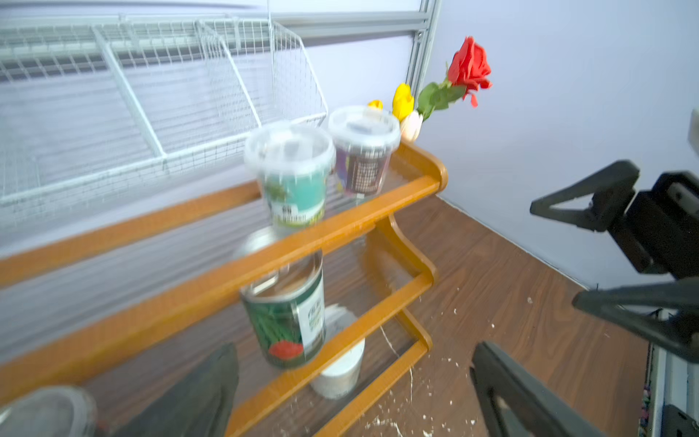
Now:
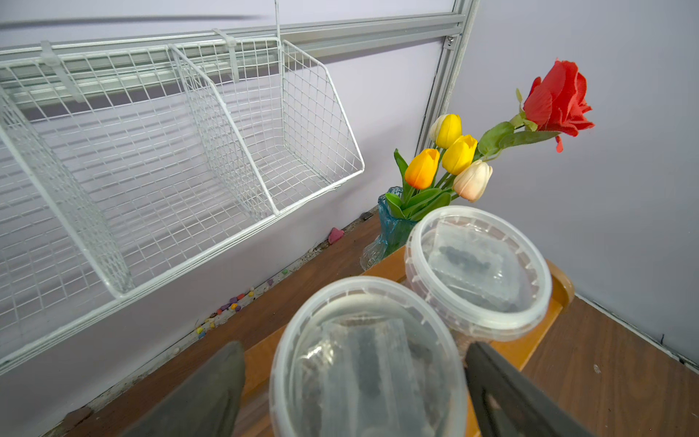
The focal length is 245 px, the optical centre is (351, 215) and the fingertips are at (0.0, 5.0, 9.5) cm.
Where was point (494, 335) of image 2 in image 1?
[361, 149]
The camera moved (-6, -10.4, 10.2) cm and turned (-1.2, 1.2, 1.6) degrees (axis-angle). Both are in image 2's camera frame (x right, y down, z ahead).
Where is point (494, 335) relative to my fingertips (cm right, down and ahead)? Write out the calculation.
Match in image 1: (361, 149)
Lens distortion: small, but non-square pixels can throw off triangulation
Depth by eye ≈ 10.6 cm
Right of the camera ≈ 6.2 cm
Down from the camera ≈ 4.9 cm
Offset = (right, down, depth) - fingertips = (6.2, 4.9, 10.6) - (0.0, 5.0, 9.5) = (6.2, -0.1, 1.1) cm
If I closed now, would that point be between the fingertips? no
